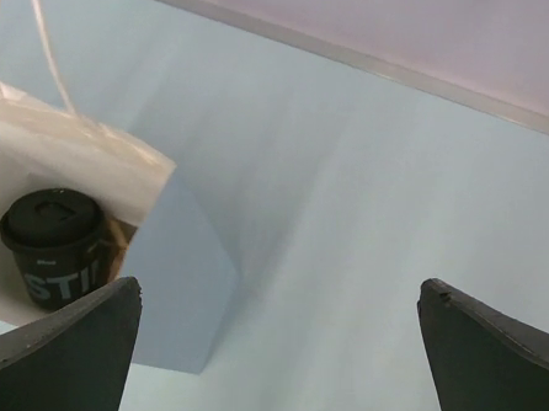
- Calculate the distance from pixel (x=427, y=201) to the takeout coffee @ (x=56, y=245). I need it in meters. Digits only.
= 0.383
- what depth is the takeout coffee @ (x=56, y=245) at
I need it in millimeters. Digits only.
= 422
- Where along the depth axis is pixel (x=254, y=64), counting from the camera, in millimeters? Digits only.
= 622
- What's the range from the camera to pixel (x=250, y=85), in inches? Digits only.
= 24.0
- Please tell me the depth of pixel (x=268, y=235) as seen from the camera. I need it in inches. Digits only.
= 21.1
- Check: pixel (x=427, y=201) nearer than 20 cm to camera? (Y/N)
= N
